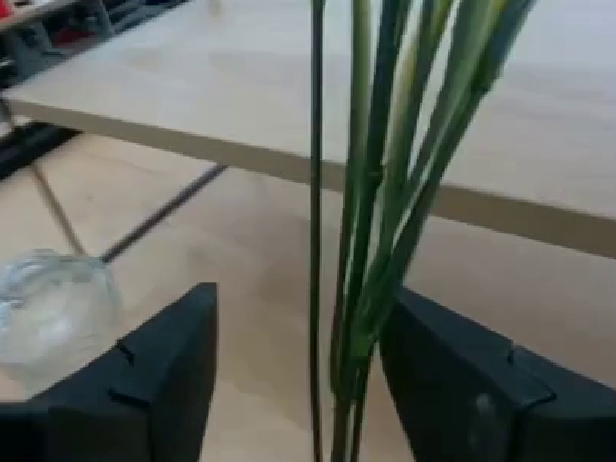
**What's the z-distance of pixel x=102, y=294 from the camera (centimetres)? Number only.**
23.8

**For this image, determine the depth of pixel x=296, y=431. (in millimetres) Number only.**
251

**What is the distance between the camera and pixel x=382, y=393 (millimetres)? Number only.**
263

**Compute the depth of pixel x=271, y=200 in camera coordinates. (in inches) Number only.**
16.3

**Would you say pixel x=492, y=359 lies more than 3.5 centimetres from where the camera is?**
Yep.

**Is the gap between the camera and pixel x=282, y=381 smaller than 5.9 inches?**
Nope.

